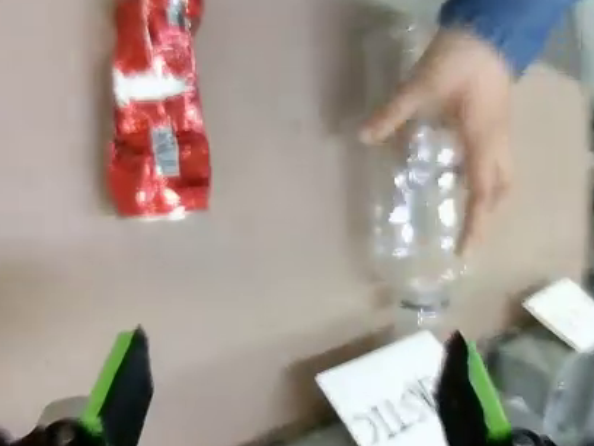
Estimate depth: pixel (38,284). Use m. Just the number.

0.260

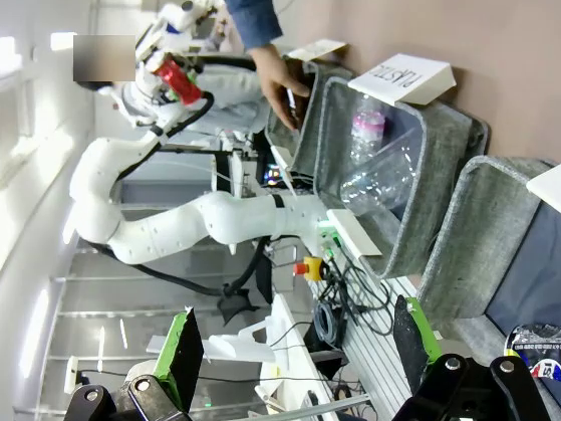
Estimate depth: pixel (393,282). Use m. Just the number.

0.809

